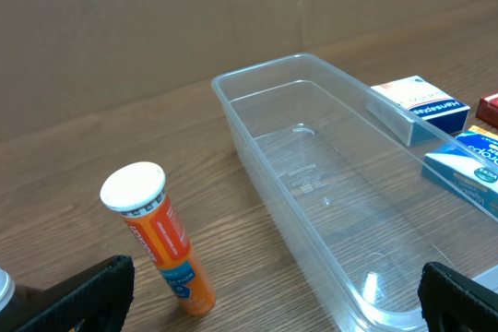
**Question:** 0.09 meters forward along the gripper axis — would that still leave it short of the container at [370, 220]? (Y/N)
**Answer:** Y

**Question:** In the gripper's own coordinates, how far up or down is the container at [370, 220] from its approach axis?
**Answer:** Down by 102 millimeters

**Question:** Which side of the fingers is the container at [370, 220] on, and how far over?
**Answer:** Right by 91 millimeters

